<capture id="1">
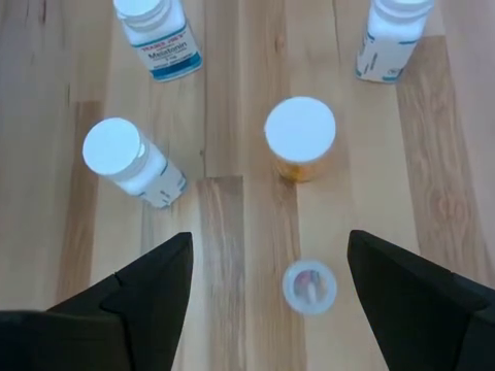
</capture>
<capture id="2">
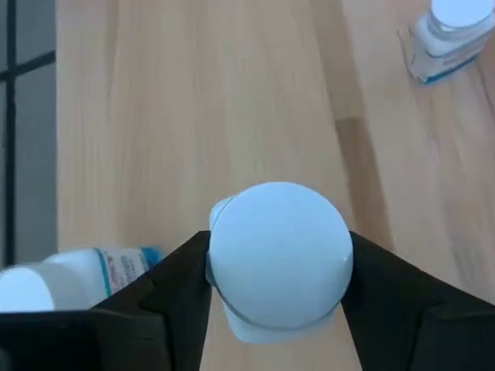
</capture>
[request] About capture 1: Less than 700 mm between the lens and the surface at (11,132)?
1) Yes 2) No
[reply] 1
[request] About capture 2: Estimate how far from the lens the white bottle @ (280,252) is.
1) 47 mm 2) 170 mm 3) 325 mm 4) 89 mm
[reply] 4
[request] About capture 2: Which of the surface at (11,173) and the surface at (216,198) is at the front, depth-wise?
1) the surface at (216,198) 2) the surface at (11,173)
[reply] 1
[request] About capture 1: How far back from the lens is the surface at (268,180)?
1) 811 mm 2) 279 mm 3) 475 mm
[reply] 2
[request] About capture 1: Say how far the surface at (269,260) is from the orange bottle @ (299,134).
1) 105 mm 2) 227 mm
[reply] 1
